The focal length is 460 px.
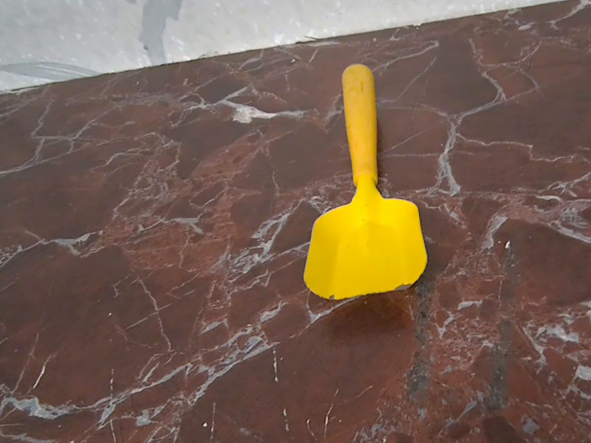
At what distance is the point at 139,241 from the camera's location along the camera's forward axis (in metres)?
0.363

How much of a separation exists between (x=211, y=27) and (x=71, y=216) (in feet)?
0.803

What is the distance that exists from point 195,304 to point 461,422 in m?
0.179

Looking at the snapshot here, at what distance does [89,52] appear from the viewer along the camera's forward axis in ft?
1.896

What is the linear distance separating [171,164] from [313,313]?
19.6 cm

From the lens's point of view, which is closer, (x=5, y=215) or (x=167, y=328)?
(x=167, y=328)

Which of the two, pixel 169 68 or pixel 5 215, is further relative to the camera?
pixel 169 68

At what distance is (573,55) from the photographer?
37.1 cm

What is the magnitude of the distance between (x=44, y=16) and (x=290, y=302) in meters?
0.423

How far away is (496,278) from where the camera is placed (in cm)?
25.3

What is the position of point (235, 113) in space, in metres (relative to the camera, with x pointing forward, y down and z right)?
(0.440, -0.083, -0.046)

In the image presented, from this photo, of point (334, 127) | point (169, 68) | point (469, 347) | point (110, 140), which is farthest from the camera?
point (169, 68)

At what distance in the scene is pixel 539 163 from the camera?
0.303 m

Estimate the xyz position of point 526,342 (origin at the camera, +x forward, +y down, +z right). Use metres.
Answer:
(0.221, 0.060, 0.124)

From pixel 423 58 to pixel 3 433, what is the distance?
395mm

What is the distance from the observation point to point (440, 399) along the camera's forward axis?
0.711 feet

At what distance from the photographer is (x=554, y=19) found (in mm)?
414

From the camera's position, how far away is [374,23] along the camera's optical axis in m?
0.512

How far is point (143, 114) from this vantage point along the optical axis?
0.475 m

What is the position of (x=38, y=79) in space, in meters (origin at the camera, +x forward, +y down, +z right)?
(0.602, -0.133, -0.259)

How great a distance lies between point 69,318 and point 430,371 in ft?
0.766

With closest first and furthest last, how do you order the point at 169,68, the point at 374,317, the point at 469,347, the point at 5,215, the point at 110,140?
the point at 469,347 → the point at 374,317 → the point at 5,215 → the point at 110,140 → the point at 169,68

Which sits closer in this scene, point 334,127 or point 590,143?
point 590,143
